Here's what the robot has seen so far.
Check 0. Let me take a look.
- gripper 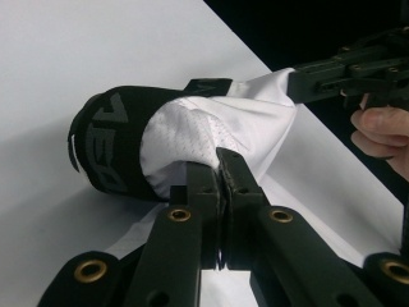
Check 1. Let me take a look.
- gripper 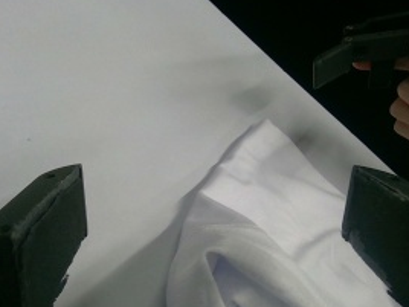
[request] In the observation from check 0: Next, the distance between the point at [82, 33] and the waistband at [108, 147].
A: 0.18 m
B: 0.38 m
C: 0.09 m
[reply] A
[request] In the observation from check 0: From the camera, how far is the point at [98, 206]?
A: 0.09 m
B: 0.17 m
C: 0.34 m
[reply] B
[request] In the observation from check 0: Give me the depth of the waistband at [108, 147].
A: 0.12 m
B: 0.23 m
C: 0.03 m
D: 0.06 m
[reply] A
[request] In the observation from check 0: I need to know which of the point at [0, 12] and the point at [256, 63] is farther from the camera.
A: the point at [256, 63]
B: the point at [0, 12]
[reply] A
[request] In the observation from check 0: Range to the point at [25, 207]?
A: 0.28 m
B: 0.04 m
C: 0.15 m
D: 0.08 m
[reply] C
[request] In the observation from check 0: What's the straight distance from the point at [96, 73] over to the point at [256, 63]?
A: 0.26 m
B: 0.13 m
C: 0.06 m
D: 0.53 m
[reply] A
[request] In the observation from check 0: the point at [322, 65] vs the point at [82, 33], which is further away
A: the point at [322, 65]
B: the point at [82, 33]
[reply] B
